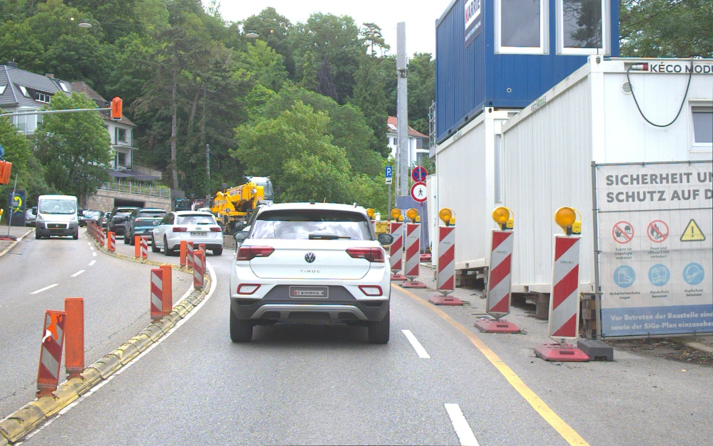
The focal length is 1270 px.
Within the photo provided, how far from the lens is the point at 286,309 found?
512 inches

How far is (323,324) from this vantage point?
1314 centimetres

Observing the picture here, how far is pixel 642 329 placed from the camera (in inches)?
512

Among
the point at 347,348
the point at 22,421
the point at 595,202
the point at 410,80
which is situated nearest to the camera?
the point at 22,421

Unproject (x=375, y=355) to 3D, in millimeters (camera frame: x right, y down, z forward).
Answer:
(220, 1417, 13270)

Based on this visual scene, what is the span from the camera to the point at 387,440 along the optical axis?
333 inches

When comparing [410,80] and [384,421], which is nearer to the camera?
[384,421]

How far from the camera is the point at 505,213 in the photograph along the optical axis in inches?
882

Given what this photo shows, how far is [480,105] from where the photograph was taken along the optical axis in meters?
24.2

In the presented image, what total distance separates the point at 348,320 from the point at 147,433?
15.7 ft

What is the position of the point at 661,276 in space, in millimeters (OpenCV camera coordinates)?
(3136, 590, 12994)

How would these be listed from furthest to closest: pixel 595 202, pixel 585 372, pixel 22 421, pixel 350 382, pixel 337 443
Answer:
1. pixel 595 202
2. pixel 585 372
3. pixel 350 382
4. pixel 22 421
5. pixel 337 443

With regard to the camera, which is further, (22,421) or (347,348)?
(347,348)

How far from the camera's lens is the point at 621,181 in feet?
42.3

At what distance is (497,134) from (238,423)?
46.4ft

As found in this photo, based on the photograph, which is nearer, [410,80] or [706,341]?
[706,341]

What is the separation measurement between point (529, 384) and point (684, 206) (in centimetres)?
475

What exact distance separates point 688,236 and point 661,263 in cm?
39

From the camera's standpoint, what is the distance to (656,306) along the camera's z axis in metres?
13.0

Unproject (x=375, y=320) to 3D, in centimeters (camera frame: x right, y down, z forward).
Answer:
(22, 105, 1318)

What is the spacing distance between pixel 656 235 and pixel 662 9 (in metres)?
16.1

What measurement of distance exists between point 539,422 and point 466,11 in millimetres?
17712

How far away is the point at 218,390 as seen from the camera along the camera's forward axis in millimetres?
10614
